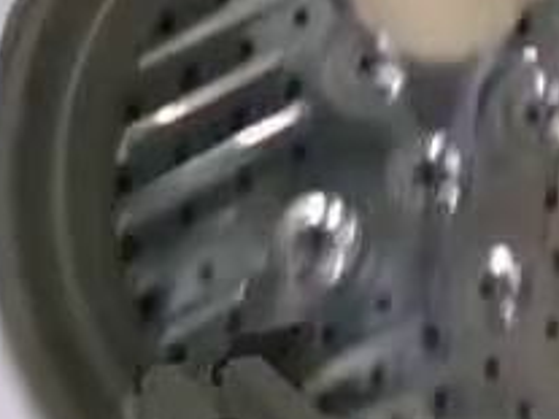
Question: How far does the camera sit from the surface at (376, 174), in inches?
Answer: It's 14.2 in away.

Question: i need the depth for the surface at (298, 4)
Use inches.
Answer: Depth: 14.3 in.

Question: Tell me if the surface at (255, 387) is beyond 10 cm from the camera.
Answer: Yes.

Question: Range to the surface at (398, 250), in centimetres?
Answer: Depth: 36.1 cm.

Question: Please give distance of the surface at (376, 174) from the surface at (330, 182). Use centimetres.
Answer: About 1.9 cm, straight-line.

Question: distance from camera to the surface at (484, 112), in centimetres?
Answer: The depth is 36.1 cm.

